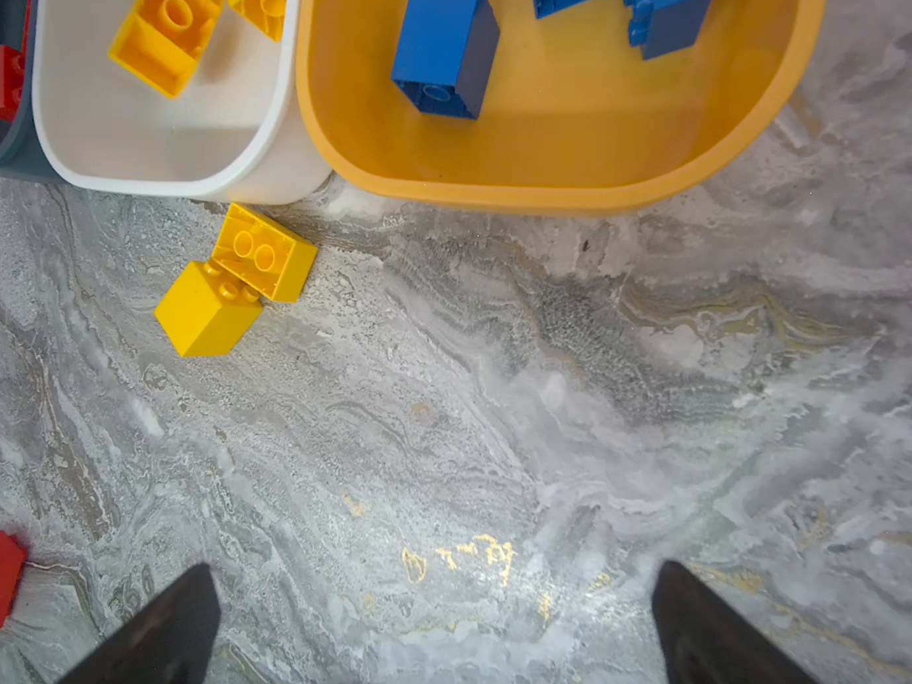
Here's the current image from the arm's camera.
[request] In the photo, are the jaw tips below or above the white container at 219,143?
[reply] below
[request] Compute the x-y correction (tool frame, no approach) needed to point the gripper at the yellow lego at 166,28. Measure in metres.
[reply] left 0.132 m, up 0.117 m
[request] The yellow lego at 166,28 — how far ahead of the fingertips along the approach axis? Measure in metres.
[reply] 0.208 m
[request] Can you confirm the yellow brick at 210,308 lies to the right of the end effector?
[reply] no
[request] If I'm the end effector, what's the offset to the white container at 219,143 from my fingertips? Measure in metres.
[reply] left 0.123 m, up 0.064 m, forward 0.225 m
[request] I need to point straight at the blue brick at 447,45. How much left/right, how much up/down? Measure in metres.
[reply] right 0.009 m, up 0.105 m
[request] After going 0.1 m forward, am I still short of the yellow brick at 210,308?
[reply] yes
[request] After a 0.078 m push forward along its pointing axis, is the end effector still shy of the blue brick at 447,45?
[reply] yes
